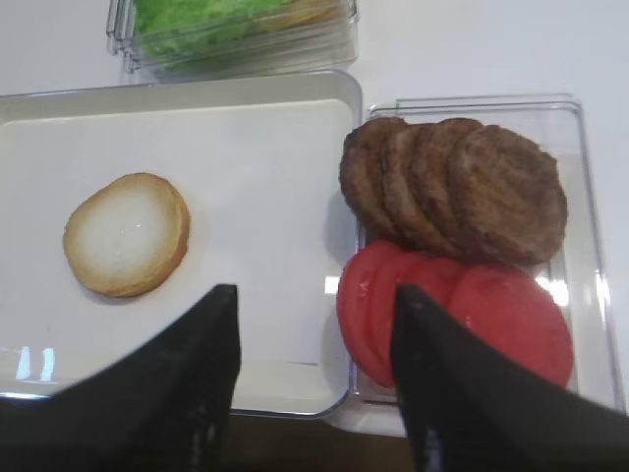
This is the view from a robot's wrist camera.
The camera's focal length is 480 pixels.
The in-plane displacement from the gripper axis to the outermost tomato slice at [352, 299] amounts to 2.0cm right and 6.7cm down.
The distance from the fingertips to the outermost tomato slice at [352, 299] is 14.0cm.
